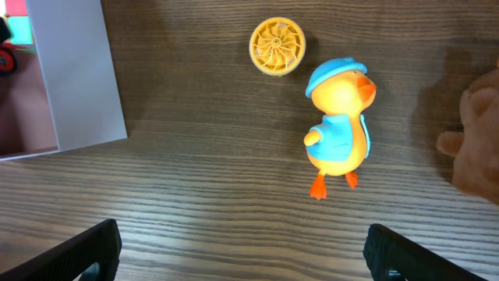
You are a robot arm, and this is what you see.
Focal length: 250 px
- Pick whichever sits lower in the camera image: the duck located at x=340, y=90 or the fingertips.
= the fingertips
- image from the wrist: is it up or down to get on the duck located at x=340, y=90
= up
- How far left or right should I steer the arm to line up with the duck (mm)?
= right by 75
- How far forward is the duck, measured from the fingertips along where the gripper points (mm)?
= 132
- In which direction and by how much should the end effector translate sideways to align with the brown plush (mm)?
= right by 186
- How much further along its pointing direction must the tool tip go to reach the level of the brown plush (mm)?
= 116
